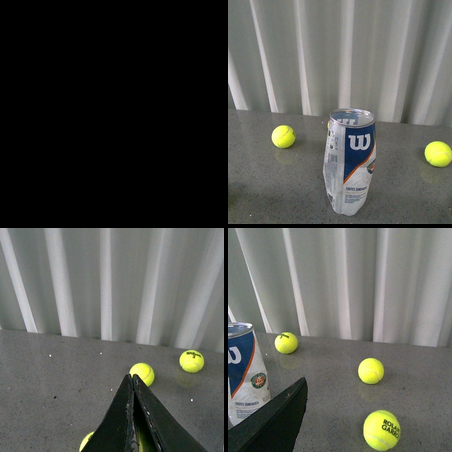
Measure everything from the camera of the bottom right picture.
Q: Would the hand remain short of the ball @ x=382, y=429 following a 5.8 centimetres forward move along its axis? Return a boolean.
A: true
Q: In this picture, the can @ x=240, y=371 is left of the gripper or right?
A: left
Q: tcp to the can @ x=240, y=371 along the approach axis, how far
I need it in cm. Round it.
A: 15 centimetres
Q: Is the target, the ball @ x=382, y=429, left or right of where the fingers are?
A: right
